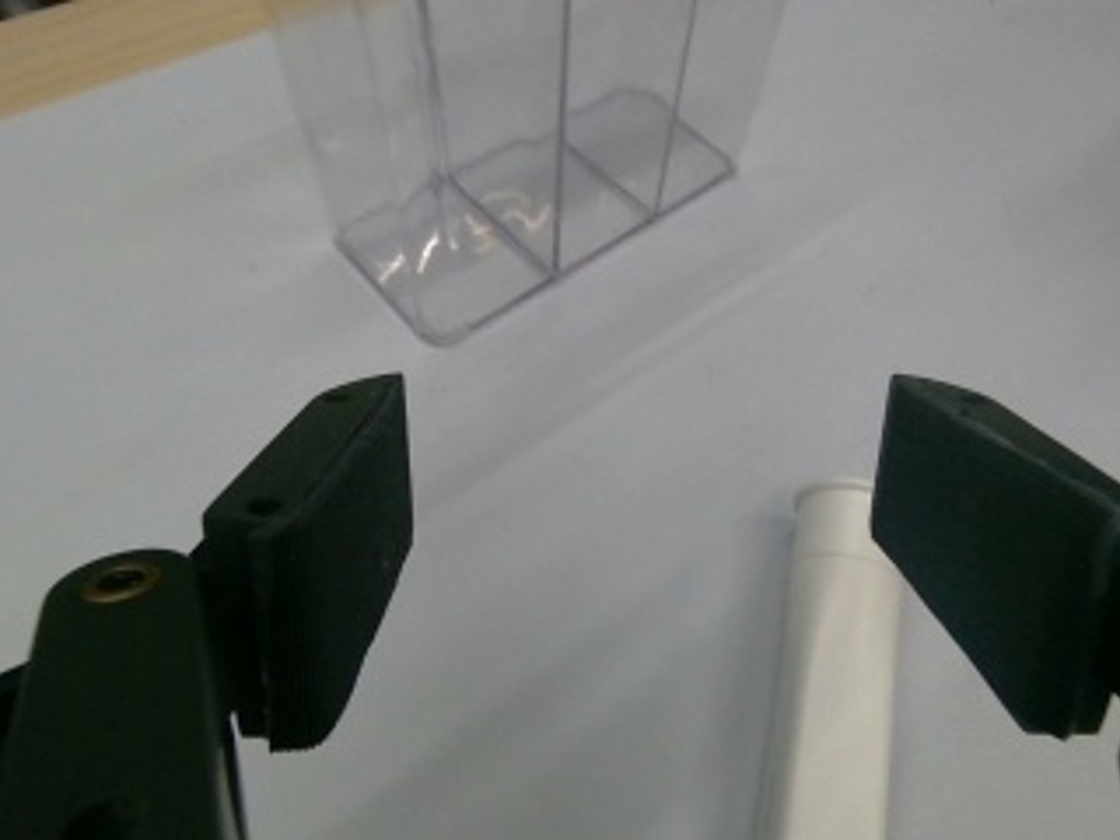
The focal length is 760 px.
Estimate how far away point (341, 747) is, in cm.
15.7
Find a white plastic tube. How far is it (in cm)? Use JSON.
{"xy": [834, 694], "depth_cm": 16.1}
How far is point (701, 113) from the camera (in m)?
0.219
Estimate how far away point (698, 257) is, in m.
0.237
